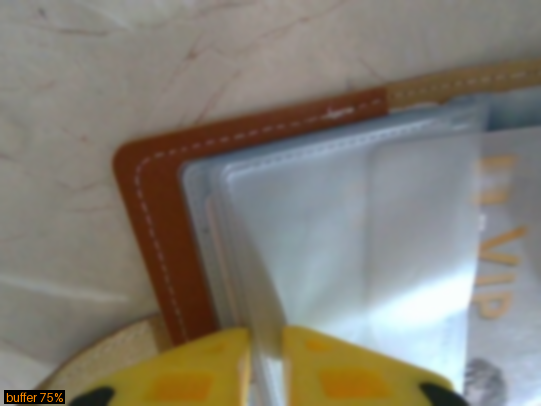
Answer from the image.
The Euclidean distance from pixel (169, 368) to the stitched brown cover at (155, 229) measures 1.1 in.
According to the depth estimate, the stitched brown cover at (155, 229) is 3.0 in from the camera.
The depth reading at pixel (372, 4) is 3.0 in.
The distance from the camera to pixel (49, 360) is 3.4 in.
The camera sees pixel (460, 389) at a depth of 4.4 in.
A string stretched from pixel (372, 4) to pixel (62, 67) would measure 2.3 in.
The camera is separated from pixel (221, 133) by 3.0 in.
